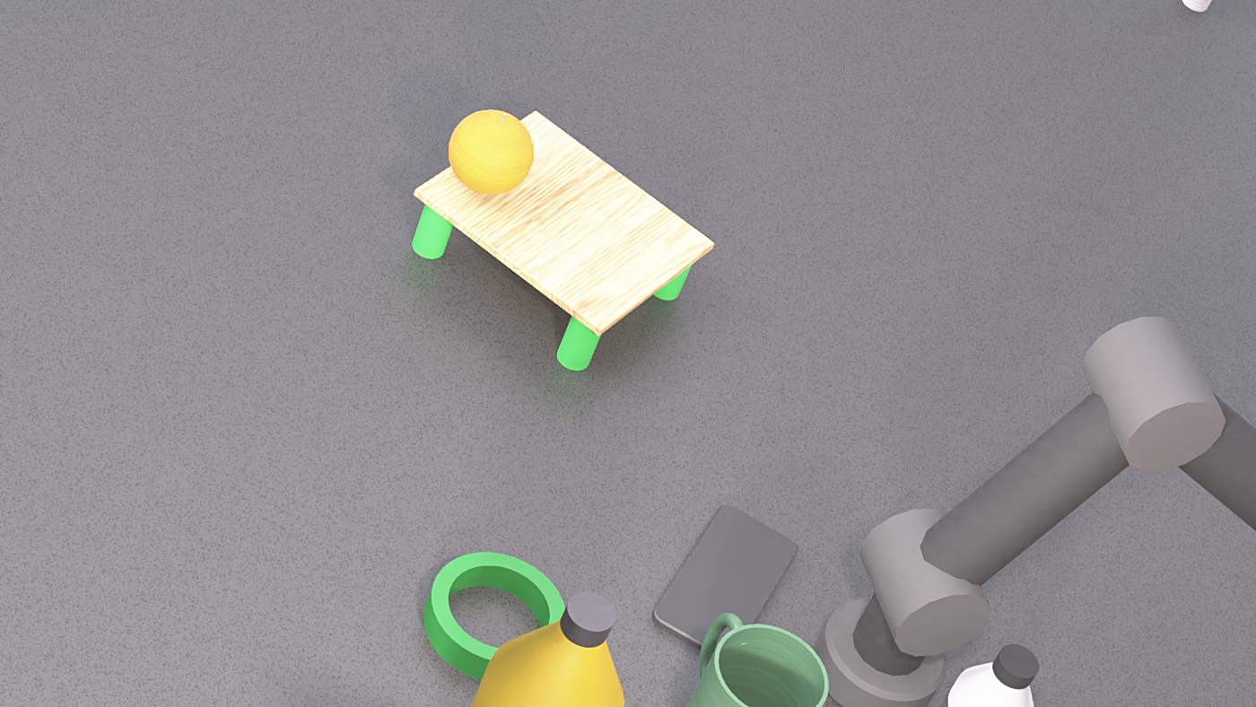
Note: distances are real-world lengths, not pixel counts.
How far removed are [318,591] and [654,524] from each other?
284 mm

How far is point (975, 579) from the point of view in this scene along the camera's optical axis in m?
2.02

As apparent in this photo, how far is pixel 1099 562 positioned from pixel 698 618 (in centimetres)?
37.7

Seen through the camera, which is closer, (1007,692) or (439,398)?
(1007,692)

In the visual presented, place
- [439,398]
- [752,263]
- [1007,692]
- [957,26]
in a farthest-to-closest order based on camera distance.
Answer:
[957,26]
[752,263]
[439,398]
[1007,692]

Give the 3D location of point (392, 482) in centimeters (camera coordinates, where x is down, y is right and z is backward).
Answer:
(9.7, -17.7, -212.1)

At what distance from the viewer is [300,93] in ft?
7.86

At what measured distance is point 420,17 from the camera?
2.51 m

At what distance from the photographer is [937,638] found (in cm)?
204.2

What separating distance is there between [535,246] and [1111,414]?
1.742ft

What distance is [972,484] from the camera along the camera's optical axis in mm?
2308

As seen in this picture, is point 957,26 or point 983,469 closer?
point 983,469

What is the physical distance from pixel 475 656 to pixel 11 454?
365 millimetres

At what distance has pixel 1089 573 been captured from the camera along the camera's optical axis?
2276mm

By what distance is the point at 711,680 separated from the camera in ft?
6.37

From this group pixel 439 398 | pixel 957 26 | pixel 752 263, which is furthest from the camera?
pixel 957 26

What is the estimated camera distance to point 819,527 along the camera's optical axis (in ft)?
7.29

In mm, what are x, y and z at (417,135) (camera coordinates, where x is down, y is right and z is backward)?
(-186, -179, -2402)

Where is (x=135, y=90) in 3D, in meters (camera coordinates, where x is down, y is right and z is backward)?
(-0.218, -0.407, -2.337)

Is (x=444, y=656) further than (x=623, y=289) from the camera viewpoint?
No

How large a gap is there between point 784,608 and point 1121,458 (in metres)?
0.32

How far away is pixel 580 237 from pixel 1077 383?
0.47m

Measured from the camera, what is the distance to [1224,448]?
6.434 feet
